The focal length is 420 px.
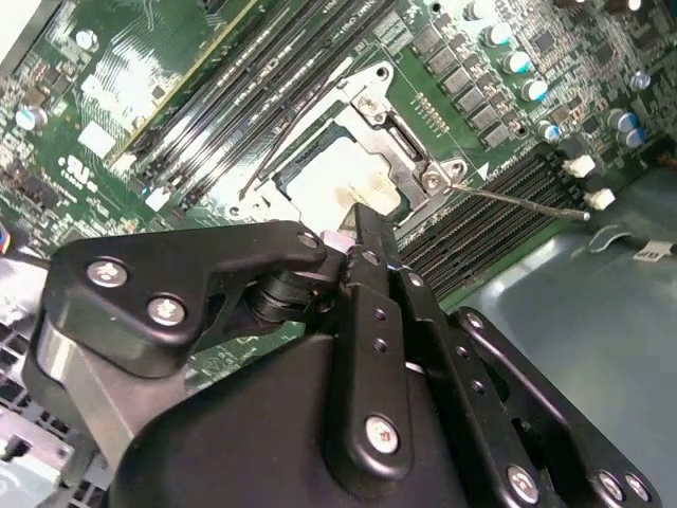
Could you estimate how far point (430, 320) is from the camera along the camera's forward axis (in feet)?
0.344

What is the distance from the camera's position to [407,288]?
122 mm

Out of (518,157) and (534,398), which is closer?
(534,398)

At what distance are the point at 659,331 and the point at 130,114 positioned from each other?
0.769ft

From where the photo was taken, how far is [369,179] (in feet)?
0.642

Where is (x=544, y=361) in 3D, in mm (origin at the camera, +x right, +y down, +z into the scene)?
(88, 46, 176)

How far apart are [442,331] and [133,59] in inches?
6.76

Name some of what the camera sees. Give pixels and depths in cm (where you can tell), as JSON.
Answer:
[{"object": "cpu", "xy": [335, 178], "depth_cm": 19.5}, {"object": "thin metal lever", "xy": [517, 202]}]

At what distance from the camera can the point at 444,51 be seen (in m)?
0.172

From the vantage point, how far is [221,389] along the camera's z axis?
0.216 ft

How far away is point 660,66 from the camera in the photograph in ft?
0.593

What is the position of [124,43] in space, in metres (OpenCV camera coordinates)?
(-0.091, -0.089, 0.176)

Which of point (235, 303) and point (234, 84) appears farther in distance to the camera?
point (234, 84)

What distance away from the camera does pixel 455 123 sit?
0.628 ft

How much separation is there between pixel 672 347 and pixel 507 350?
80 millimetres

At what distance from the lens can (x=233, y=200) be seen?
207mm

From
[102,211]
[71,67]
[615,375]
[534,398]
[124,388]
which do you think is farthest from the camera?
[102,211]

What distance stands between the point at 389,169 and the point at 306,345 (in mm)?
128
